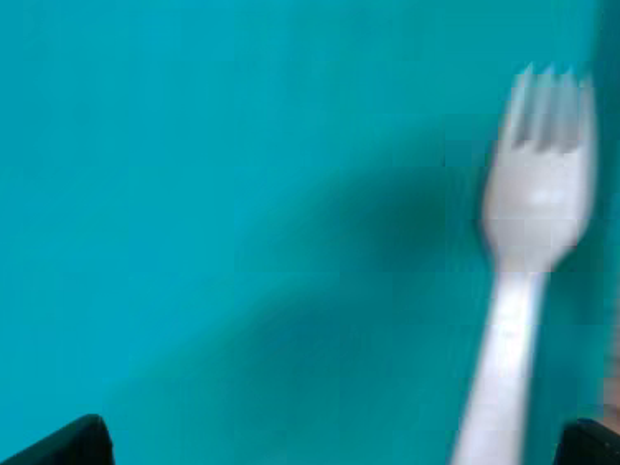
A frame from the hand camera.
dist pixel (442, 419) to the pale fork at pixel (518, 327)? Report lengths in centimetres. approximately 3.5 centimetres
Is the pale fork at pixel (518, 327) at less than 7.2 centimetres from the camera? no
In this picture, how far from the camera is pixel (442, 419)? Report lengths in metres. approximately 0.155 metres
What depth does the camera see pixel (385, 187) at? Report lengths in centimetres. approximately 15.9 centimetres
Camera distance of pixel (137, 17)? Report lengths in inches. approximately 7.1 inches
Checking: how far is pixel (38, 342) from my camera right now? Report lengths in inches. approximately 7.4 inches
